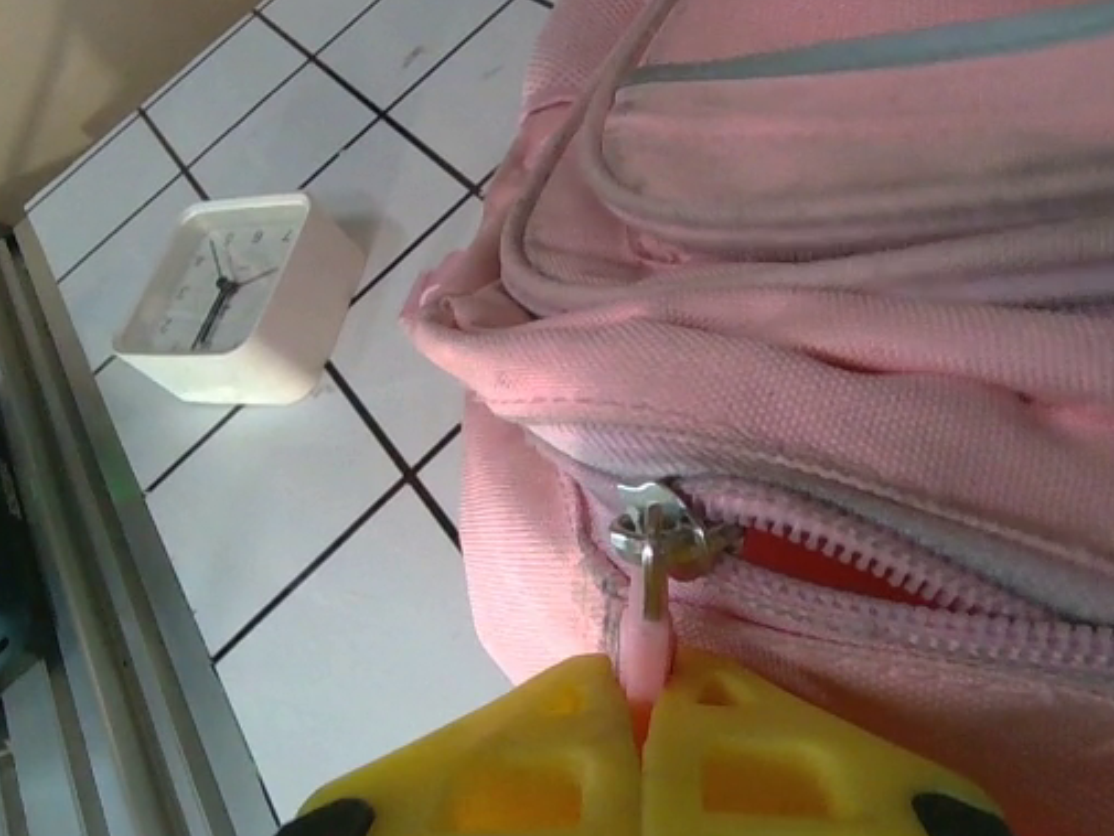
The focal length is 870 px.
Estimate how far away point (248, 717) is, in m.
0.299
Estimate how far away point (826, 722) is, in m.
0.073
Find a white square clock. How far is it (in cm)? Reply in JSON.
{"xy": [230, 298], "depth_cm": 37.6}
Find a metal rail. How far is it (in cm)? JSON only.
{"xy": [67, 729], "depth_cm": 32.7}
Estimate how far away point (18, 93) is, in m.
0.594
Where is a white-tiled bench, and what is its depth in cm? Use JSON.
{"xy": [329, 508], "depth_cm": 33.3}
